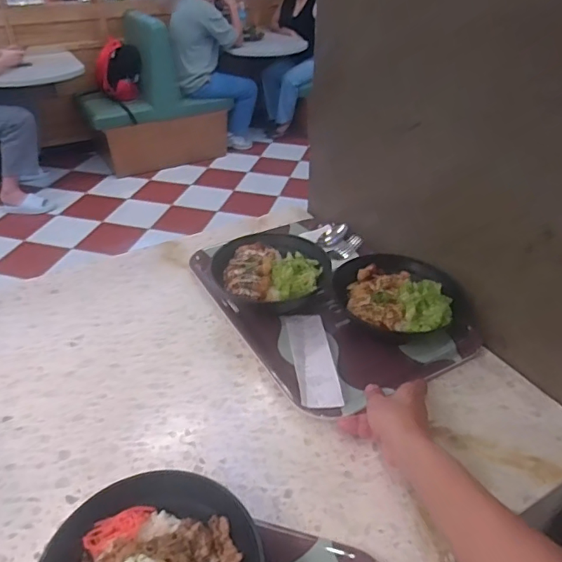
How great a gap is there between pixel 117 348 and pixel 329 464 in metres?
0.348

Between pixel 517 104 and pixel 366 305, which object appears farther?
pixel 366 305

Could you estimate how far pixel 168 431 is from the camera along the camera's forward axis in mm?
609

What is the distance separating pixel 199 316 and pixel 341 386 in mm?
260

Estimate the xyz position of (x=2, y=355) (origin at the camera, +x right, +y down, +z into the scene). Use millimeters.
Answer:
(-395, 105, 705)

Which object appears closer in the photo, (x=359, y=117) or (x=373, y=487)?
(x=373, y=487)

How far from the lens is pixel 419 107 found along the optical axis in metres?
0.742

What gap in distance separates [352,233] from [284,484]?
1.642ft

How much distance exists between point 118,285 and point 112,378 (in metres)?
0.221

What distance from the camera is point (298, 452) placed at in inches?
23.36

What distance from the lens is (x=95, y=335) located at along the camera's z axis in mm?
750

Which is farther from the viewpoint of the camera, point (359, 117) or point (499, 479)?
point (359, 117)

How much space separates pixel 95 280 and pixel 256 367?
1.160 ft

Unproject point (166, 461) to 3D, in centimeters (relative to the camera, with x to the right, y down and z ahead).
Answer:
(-13.2, 20.7, 57.5)

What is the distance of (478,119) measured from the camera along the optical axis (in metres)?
0.666

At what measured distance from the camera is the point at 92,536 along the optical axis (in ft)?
1.473

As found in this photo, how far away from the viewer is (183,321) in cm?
77.9

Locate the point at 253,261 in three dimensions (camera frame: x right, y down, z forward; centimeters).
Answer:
(-4.3, -3.0, 77.6)

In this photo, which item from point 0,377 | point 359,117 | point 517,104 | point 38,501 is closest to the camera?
point 38,501

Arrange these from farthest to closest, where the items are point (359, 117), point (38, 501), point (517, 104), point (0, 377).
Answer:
point (359, 117)
point (0, 377)
point (517, 104)
point (38, 501)

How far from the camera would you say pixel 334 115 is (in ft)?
2.914

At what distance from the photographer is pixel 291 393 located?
0.646 metres

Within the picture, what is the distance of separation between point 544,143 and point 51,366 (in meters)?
0.698
